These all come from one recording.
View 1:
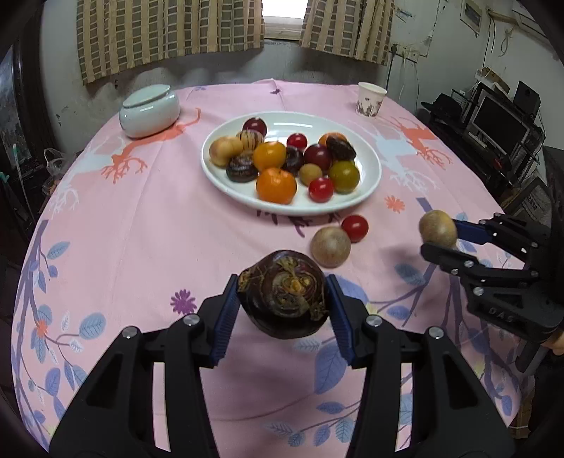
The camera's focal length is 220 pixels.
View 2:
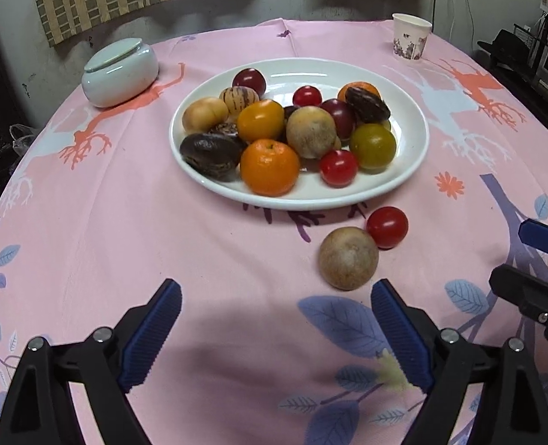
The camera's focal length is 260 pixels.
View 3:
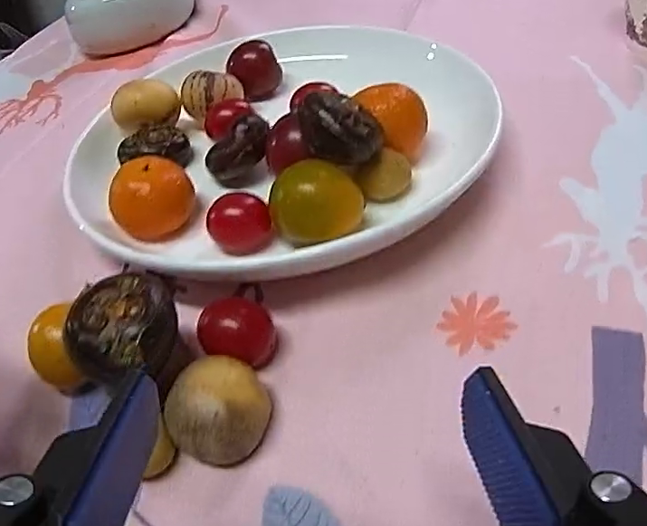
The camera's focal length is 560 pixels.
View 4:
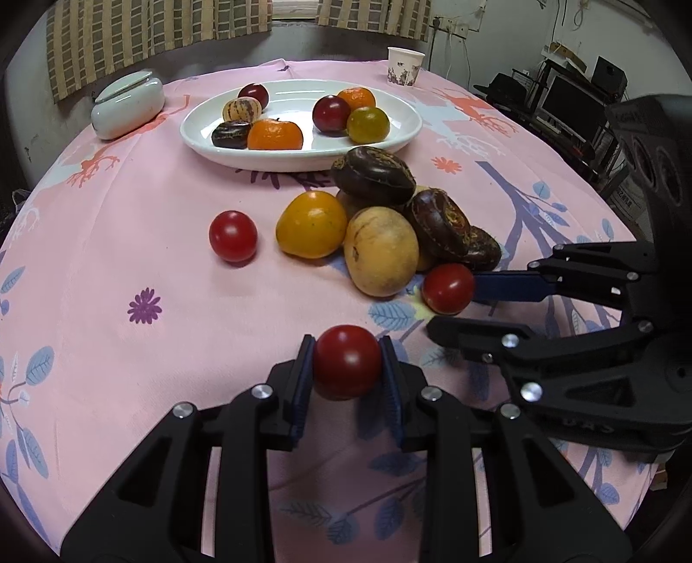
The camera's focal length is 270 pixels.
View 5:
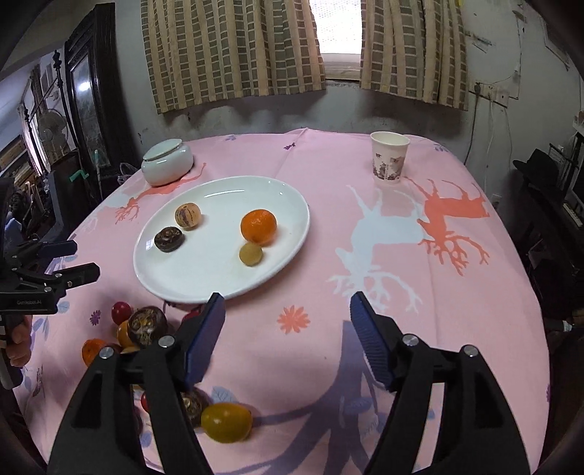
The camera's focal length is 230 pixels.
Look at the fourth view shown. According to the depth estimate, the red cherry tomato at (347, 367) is 0.098 m from the camera.
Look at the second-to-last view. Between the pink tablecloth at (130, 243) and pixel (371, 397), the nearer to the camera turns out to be pixel (371, 397).
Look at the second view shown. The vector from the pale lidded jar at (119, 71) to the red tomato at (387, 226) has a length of 0.404 m.
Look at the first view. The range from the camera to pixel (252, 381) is 0.139 m.
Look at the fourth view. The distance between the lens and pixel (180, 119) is 0.266 m.
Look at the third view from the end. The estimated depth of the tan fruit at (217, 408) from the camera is 0.190 m.
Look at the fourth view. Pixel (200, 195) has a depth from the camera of 0.183 m.
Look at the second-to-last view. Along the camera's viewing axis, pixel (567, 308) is 0.156 m out.
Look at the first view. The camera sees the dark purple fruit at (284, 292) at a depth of 0.096 m.
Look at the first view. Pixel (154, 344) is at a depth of 0.066 m.
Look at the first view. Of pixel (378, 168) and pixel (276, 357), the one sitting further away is pixel (378, 168).
